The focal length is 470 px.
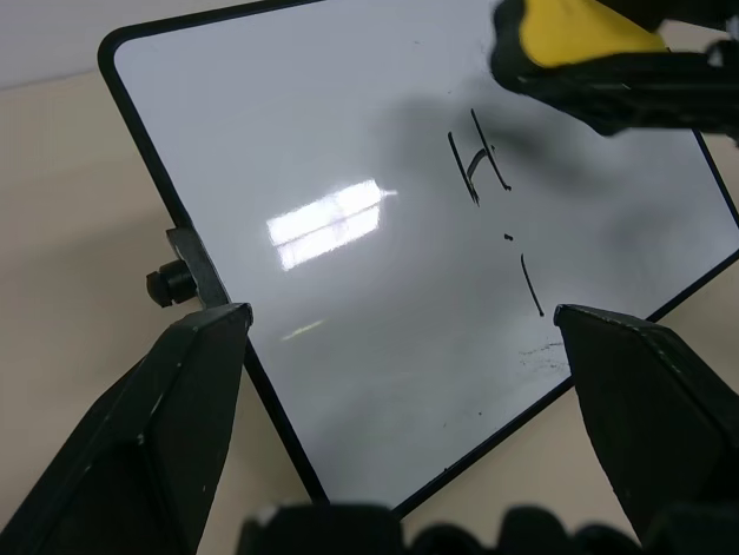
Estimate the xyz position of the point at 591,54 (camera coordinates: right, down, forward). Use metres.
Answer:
(0.070, -0.070, 0.146)

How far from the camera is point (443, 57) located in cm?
18.3

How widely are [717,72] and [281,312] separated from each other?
153 mm

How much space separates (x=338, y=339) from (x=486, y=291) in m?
0.064

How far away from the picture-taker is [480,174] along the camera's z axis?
0.608ft

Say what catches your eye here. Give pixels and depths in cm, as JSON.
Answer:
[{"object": "small black knob", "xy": [167, 282], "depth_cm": 12.8}, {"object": "drawings", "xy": [474, 195], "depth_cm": 18.3}]

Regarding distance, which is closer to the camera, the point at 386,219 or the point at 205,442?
the point at 205,442

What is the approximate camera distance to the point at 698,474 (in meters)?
0.064

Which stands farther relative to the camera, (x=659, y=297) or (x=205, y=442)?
(x=659, y=297)

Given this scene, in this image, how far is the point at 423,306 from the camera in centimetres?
16.9

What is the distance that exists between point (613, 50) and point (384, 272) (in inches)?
4.07

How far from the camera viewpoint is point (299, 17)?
0.163 m

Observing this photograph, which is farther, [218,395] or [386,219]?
[386,219]

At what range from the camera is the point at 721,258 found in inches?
9.99

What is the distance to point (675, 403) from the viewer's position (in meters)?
0.068

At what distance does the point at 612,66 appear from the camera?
0.470ft

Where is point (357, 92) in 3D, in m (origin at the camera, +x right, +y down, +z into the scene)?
(-0.004, -0.067, 0.168)

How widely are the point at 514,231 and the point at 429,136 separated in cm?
5.2
